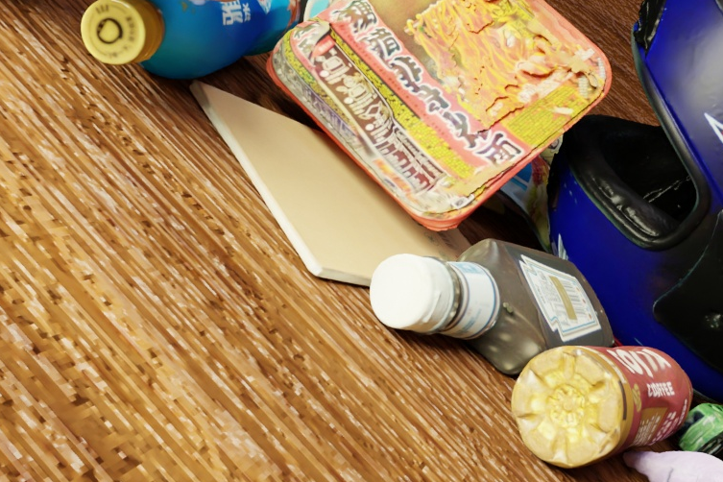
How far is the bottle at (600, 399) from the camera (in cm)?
49.3
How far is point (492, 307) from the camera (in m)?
0.469
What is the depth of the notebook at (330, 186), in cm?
52.8
